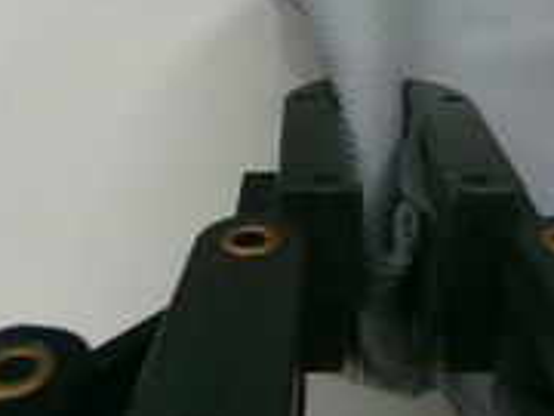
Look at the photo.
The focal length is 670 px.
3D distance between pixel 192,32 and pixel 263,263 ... 0.188 metres.
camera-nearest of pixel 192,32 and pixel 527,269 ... Pixel 527,269.
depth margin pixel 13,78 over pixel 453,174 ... 0.157 metres.
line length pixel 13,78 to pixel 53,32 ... 0.025 metres.
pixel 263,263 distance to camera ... 0.075 metres.
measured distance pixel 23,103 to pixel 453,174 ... 0.189 metres.
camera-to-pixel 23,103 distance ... 0.236 metres.
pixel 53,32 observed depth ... 0.256 metres.
